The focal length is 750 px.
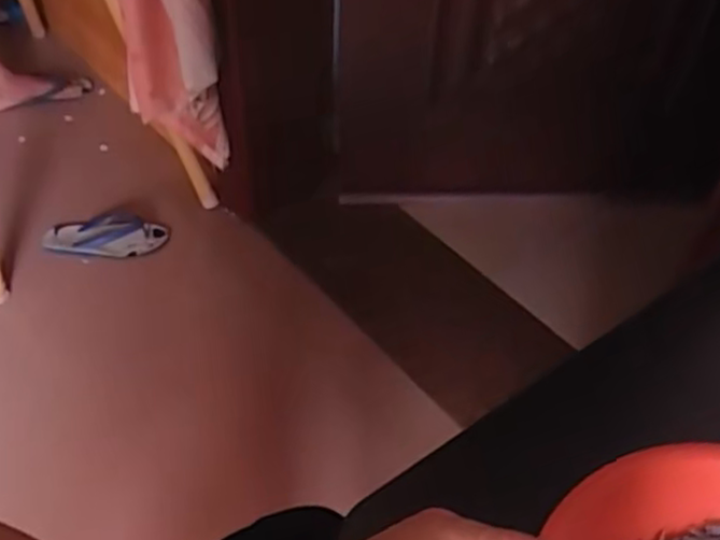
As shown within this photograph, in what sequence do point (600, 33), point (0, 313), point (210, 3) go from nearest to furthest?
point (210, 3)
point (600, 33)
point (0, 313)

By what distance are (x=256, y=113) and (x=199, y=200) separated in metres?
0.248

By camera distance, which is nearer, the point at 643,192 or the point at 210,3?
the point at 210,3

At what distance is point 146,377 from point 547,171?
3.150 feet

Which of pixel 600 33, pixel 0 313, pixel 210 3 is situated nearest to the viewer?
pixel 210 3

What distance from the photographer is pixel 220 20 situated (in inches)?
49.20

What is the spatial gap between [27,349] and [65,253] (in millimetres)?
207

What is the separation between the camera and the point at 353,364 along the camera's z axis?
4.735ft

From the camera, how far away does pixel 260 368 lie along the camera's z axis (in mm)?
1484

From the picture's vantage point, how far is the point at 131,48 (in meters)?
1.216

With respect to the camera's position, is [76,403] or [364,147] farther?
[364,147]

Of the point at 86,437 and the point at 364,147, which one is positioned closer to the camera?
the point at 86,437

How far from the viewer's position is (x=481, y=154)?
1.639 metres

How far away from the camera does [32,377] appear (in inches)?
58.40

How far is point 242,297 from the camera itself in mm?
1498

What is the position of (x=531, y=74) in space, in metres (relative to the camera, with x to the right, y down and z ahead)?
(0.329, -0.376, 1.444)

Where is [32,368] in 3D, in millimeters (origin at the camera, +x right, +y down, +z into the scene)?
(-655, 197, 1489)

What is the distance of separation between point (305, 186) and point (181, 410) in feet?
1.829

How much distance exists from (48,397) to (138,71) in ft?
2.219

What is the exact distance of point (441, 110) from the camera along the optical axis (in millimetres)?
1549

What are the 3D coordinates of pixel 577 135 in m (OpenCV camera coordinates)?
(0.457, -0.284, 1.577)

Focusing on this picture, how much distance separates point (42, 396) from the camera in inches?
58.08

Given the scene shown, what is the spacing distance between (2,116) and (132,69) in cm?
69.1
